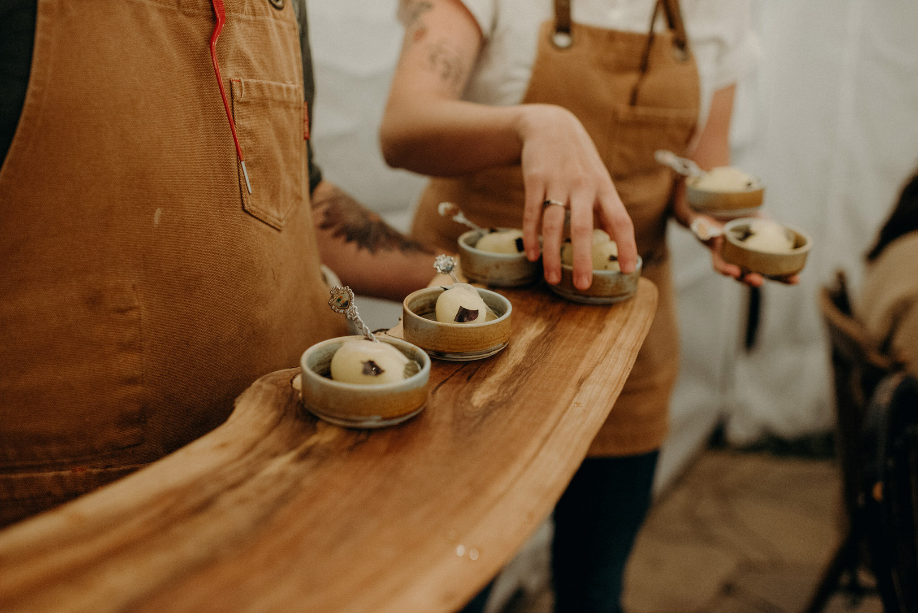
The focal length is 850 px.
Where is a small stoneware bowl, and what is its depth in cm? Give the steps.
Position in the image: (361, 395)
Edge pixels: (302, 384), (426, 393)
Size in the image = √((426 - 302)² + (393 - 384)²) = 124 px
True size ≈ 8.3 cm
Distance = focal length × true size / size in the image = 850 × 8.3 / 124 = 56.9 cm
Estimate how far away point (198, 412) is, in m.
0.678
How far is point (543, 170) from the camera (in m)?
0.760
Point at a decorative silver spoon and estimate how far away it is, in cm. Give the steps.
Position in the image: (349, 309)
Edge pixels: (332, 288), (374, 342)
Size in the image = √((374 - 332)² + (342 - 288)²) = 68 px
True size ≈ 5.2 cm
Distance = focal length × true size / size in the image = 850 × 5.2 / 68 = 65.0 cm
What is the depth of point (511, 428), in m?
0.581
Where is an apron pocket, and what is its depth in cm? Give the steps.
Position in the image: (270, 147)
Edge pixels: (264, 81), (277, 228)
Size in the image = √((277 - 264)² + (228 - 81)²) = 148 px
True size ≈ 12.3 cm
Distance = focal length × true size / size in the image = 850 × 12.3 / 148 = 70.6 cm
